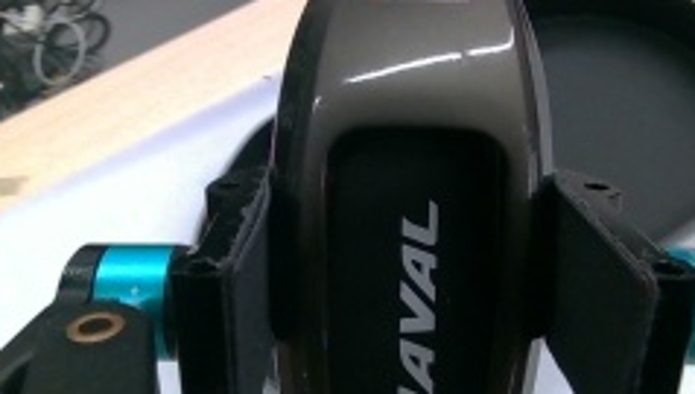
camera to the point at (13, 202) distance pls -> 371 millimetres.
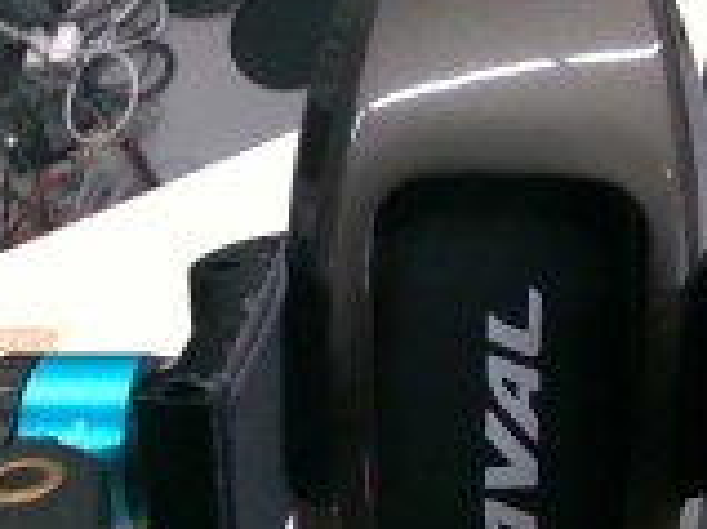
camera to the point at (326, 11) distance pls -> 170 millimetres.
